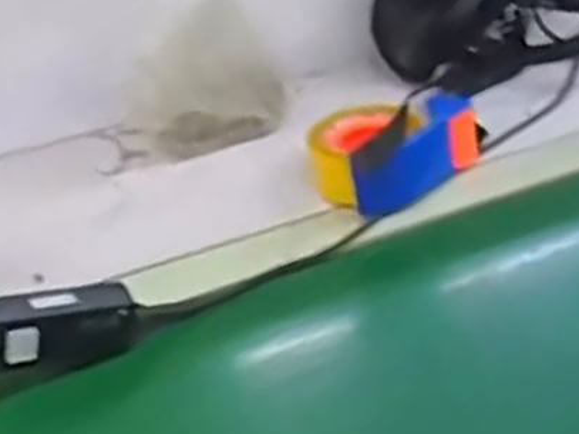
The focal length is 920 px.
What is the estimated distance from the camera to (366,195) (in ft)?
2.666

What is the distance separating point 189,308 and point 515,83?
1.465 ft

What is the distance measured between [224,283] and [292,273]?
0.061 metres

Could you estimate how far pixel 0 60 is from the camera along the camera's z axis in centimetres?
84.8

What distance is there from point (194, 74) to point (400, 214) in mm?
239

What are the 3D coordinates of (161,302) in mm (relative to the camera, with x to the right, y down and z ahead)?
(-100, 68, 744)

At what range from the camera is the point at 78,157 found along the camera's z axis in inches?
36.19

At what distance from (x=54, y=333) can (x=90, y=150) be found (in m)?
0.278

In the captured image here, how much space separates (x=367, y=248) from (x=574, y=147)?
0.248 metres

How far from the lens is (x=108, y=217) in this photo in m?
0.889

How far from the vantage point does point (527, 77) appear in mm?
982

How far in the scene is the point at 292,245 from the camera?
31.74 inches

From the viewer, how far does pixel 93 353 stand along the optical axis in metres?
0.718

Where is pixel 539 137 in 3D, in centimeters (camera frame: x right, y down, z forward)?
(26.0, -8.3, 93.6)

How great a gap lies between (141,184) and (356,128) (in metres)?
0.214

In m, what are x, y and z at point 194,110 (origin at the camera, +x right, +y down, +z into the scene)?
(-0.089, -0.102, 0.902)

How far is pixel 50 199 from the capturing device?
884mm

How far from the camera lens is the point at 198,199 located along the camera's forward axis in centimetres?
90.8
